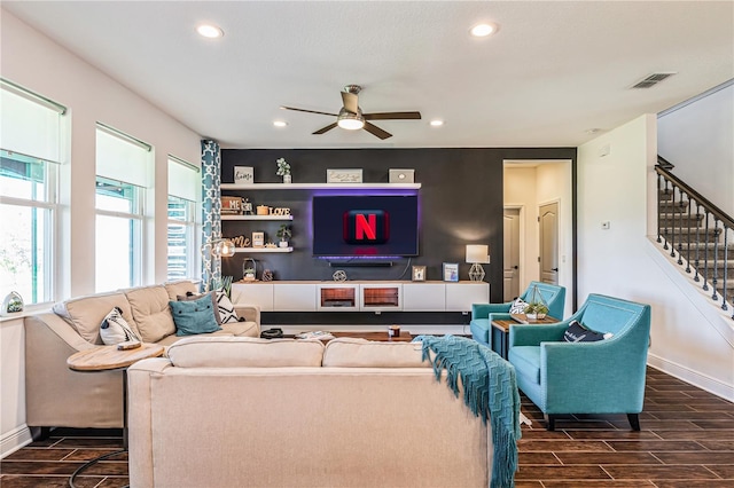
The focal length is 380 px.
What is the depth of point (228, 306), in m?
4.36
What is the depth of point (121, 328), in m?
2.84
